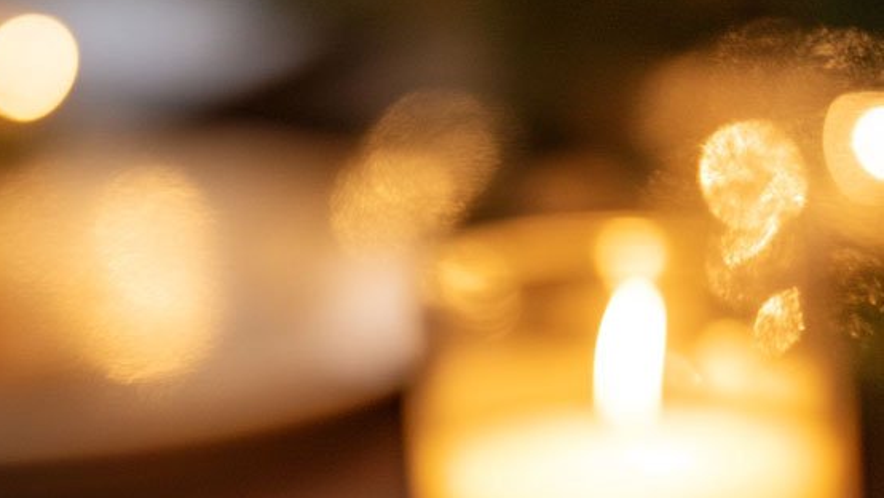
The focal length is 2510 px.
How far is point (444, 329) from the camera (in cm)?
43.5
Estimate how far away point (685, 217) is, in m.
0.426
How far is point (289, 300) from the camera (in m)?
0.627
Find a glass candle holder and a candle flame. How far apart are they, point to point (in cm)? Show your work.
Glass candle holder: at (627, 468), depth ≈ 42.7 cm
Candle flame: at (631, 355), depth ≈ 41.8 cm
Offset across the image ≈ 1.9 cm
Depth offset = 42.7 − 41.8 = 0.9 cm
Straight-line distance = √(offset across the image² + depth offset²) = √(1.9² + 0.9²) = 2.1 cm
